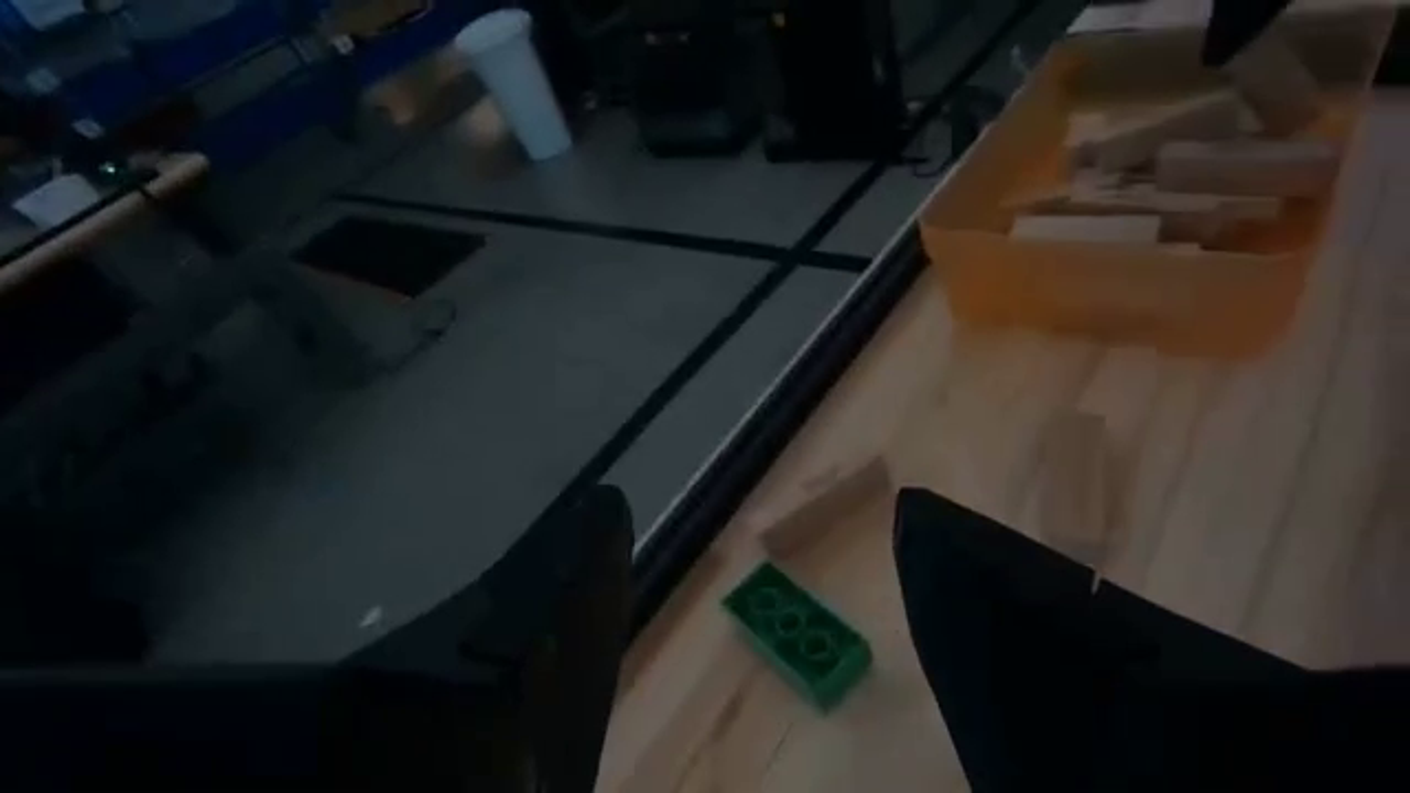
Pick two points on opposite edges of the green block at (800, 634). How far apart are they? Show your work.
Actual size: about 6.6 cm
Edge pixels: (744, 579), (852, 686)
Apparent size = sqrt((852 - 744)^2 + (686 - 579)^2) = 152 px
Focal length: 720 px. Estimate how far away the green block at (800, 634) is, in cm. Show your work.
Depth = focal length * actual size / apparent size = 720 * 6.6 / 152 = 31.3 cm
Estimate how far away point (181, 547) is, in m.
2.103
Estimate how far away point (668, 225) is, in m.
2.503
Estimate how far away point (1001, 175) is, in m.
0.478
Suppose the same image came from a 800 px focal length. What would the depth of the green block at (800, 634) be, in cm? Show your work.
Depth = focal length * actual size / apparent size = 800 * 6.6 / 152 = 34.7 cm
